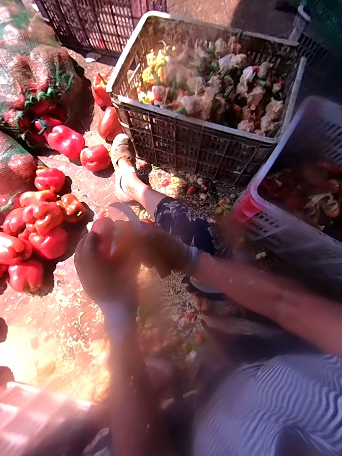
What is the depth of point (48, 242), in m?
0.67
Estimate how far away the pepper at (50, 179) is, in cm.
78.3
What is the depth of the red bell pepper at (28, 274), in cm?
69.5
